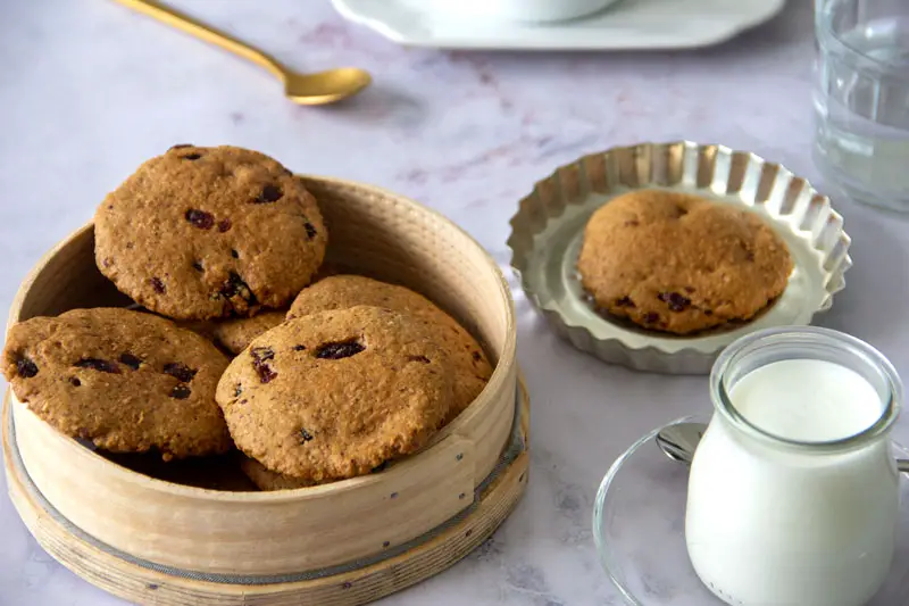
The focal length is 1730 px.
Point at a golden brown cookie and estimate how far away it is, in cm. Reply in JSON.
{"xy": [335, 392], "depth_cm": 52.4}
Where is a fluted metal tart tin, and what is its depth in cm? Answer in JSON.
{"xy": [672, 172], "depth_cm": 68.8}
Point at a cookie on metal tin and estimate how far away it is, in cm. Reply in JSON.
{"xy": [682, 260], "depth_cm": 62.4}
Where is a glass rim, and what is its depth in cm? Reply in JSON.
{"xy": [831, 340], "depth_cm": 50.2}
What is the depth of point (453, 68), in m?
0.772
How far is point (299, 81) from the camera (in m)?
0.759
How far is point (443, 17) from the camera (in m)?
0.770
